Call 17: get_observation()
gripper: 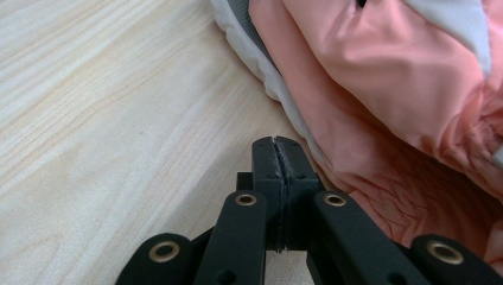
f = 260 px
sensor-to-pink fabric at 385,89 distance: 83 millimetres
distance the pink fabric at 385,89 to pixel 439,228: 66 millimetres
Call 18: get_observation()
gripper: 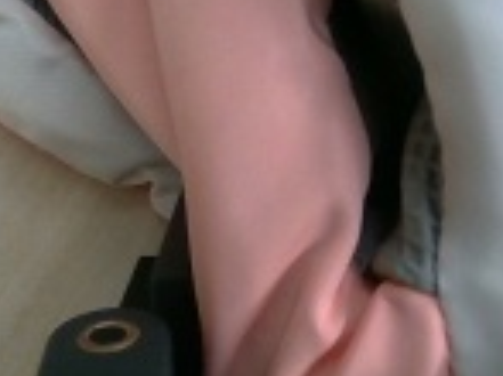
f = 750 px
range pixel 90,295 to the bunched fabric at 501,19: 73 millimetres
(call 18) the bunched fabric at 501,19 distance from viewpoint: 59 millimetres
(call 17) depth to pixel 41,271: 96 millimetres
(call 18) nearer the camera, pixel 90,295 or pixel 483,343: Pixel 483,343
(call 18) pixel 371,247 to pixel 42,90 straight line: 51 millimetres
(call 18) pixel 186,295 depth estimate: 78 millimetres
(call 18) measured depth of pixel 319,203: 69 millimetres
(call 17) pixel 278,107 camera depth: 144 millimetres
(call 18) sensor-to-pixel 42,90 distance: 99 millimetres
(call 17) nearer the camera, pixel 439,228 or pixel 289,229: Pixel 289,229
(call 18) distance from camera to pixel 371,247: 74 millimetres
